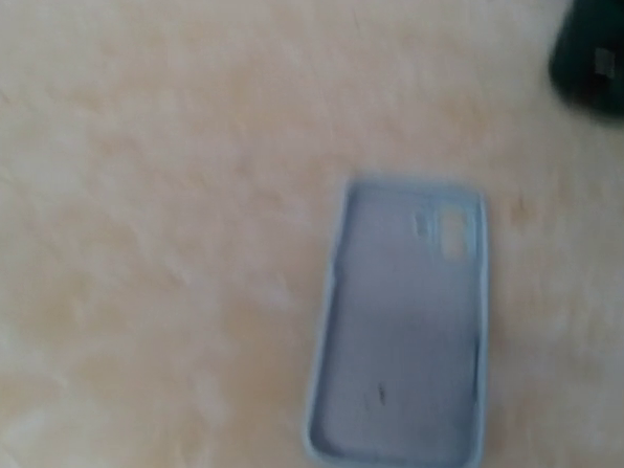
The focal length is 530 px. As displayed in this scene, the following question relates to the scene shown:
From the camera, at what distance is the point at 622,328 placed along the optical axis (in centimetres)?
24.8

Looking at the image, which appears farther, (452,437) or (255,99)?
(255,99)

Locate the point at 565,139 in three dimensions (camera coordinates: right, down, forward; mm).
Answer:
(158, -59, 313)

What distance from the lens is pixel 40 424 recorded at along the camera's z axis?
0.709 ft

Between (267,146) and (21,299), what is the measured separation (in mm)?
157

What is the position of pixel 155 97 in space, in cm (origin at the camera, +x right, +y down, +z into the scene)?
(-9.7, -8.5, 32.0)

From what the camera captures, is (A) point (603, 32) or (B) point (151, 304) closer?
(B) point (151, 304)

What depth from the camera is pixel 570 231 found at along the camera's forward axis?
277mm

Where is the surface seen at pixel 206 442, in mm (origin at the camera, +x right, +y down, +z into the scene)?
(-45, 89, 217)

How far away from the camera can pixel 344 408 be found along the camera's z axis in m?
0.221

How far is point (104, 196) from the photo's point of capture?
280 mm

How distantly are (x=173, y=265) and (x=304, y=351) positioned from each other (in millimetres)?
78

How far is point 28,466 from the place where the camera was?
0.206m

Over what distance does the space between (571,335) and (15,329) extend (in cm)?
27.3

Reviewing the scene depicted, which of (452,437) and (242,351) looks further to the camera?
(242,351)

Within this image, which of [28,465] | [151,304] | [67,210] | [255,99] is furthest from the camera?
[255,99]

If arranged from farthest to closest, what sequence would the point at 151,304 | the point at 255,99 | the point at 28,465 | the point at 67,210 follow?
the point at 255,99
the point at 67,210
the point at 151,304
the point at 28,465

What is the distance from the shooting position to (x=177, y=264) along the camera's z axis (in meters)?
0.261

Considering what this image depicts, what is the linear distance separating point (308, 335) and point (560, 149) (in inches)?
7.65

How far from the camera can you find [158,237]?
268 millimetres

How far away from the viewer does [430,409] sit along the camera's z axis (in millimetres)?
220

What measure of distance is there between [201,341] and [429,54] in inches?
9.48

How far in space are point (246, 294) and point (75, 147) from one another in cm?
14.3
